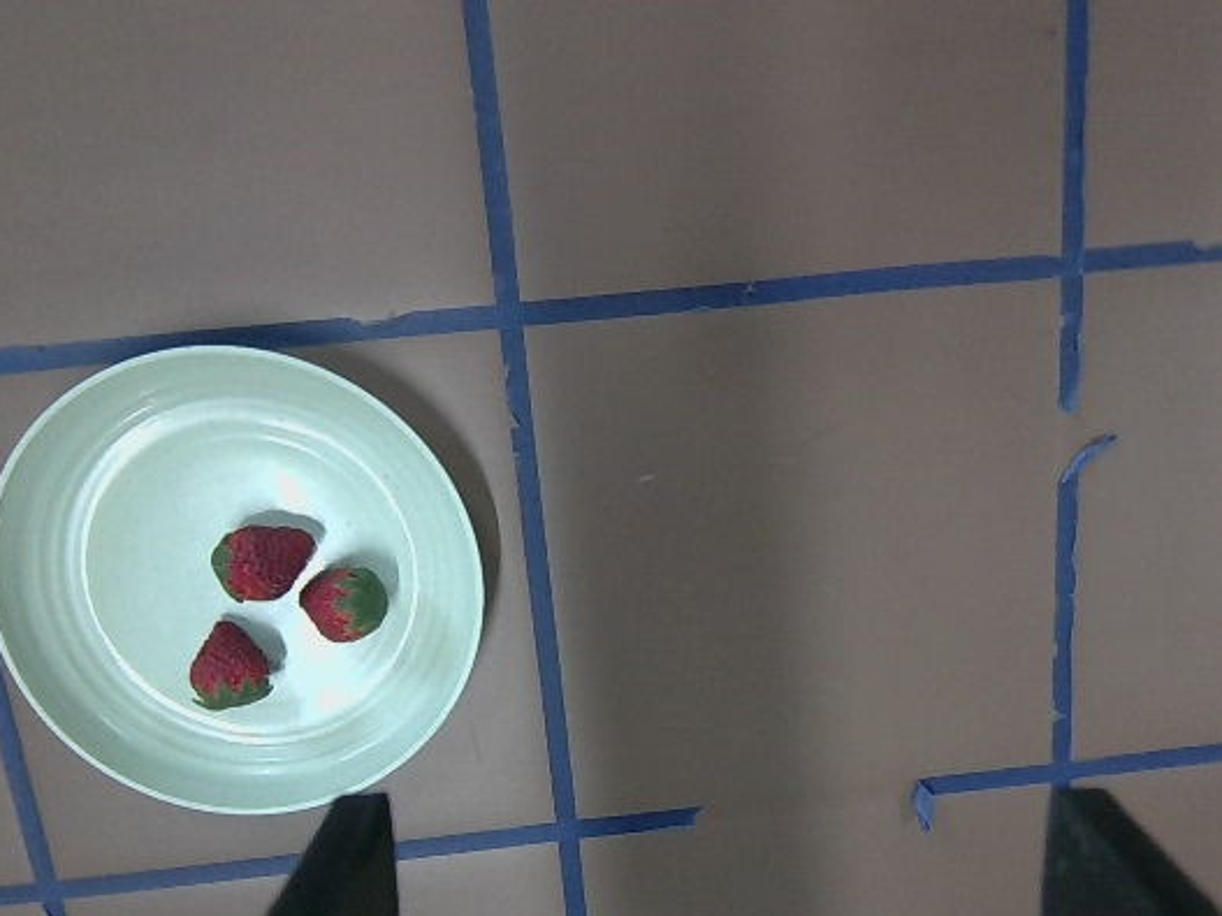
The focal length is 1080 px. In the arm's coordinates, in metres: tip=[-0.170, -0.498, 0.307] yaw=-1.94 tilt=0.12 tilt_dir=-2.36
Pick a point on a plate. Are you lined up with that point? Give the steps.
Plate: at (112, 467)
Going straight down, the gripper lands at: (602, 459)
Offset right in the picture ~ -0.198 m
Offset up in the picture ~ 0.006 m
Picture right, in the arm's axes = (cos(yaw), sin(yaw)) = (cos(-1.94), sin(-1.94)) = (-0.361, -0.933)
Picture up, in the arm's axes = (-sin(yaw), cos(yaw)) = (0.933, -0.361)
Move = offset right * picture right + offset up * picture up = -0.198 * (-0.361, -0.933) + 0.006 * (0.933, -0.361) = (0.077, 0.183) m
New position = tip + move = (-0.170, -0.498) + (0.077, 0.183) = (-0.093, -0.315) m
Length of the move = sqrt(0.077**2 + 0.183**2) = 0.199 m
Lined up (within 0.02 m)? 0.199 >= 0.02, so no
